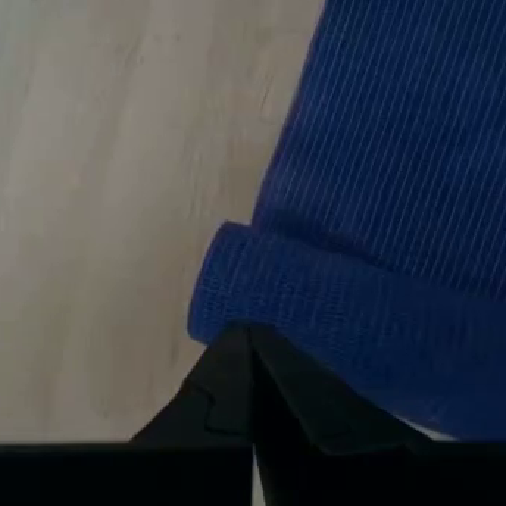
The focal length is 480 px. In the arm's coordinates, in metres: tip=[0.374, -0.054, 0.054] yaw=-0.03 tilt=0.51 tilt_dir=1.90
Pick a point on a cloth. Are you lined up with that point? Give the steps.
Cloth: at (405, 258)
Spot straight below the gripper: (267, 340)
Gap right in the picture ≈ 0.042 m
Gap up in the picture ≈ 0.024 m
Picture right, in the arm's axes = (cos(yaw), sin(yaw)) = (cos(-0.03), sin(-0.03)) = (1.000, -0.030)
Picture up, in the arm's axes = (-sin(yaw), cos(yaw)) = (0.030, 1.000)
Move = gap right · picture right + gap up · picture up = 0.042 · (1.000, -0.030) + 0.024 · (0.030, 1.000) = (0.043, 0.023) m
Goal = tip + move = (0.374, -0.054) + (0.043, 0.023) = (0.417, -0.031) m
Distance to move = √(0.043² + 0.023²) = 0.049 m
Lined up (within 0.02 m)? 0.049 ≥ 0.02, so no
